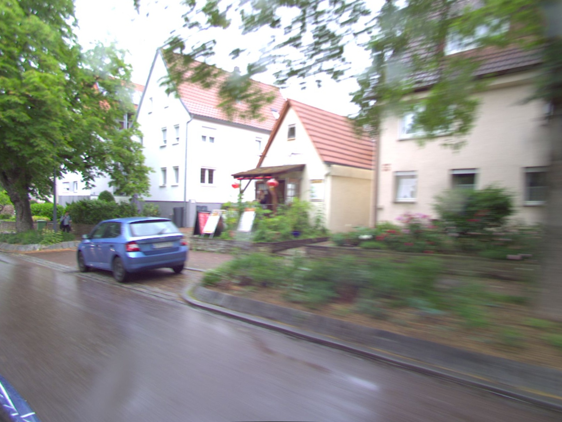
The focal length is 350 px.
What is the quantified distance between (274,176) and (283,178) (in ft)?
6.56

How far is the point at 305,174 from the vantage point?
14.9 meters

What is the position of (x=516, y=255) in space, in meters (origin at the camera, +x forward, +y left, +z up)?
(6.86, -4.57, -0.85)

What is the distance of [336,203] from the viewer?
14.4 meters

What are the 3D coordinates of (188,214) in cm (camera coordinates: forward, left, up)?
(2088, 555, -21)

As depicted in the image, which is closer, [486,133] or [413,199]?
[486,133]

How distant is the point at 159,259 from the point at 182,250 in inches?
27.8

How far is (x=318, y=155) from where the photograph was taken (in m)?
14.5

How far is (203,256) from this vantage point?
39.4 feet

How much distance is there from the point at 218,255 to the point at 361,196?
7.05 meters

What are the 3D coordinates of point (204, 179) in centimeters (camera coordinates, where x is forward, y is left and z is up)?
(2666, 580, 236)

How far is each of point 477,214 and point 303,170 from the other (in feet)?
26.0

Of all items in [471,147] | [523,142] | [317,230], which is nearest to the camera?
[523,142]

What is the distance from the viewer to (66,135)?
1699cm

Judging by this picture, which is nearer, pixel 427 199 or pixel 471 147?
pixel 471 147

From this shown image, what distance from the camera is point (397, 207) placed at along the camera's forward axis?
12.5 meters

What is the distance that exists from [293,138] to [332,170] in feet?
8.62

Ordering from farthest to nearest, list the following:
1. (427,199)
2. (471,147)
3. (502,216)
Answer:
(427,199) → (471,147) → (502,216)

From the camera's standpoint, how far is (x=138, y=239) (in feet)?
25.8

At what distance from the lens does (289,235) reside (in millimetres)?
11624

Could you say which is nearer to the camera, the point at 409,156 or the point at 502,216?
the point at 502,216

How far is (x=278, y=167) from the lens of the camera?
50.0ft

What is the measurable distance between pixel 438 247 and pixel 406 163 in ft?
16.4
